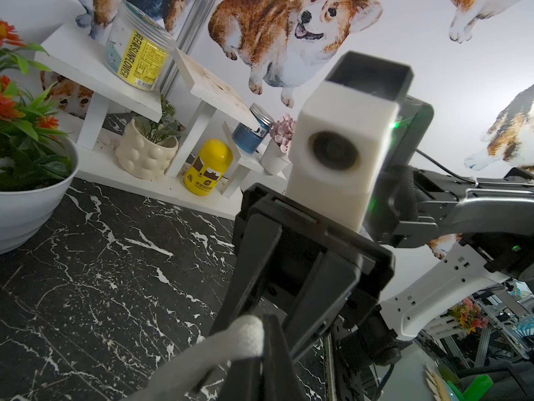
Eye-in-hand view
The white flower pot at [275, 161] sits 50.1 centimeters from the camera.
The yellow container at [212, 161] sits 49.6 centimeters from the camera.
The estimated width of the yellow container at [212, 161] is 6.6 centimeters.
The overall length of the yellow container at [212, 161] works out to 13.0 centimeters.
